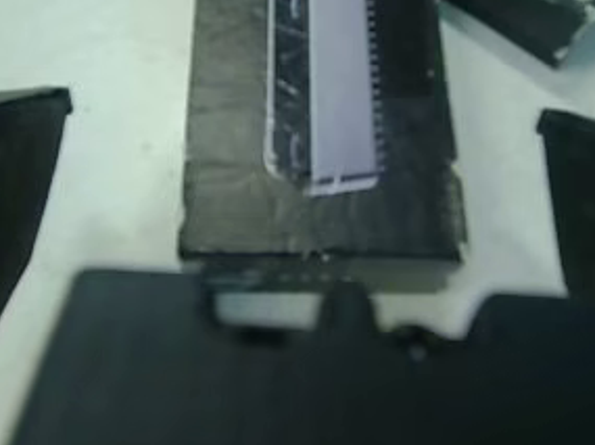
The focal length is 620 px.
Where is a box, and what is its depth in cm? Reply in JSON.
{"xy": [322, 180], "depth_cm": 11.6}
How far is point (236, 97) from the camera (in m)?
0.123
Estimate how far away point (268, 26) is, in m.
0.131
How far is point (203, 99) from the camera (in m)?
0.123
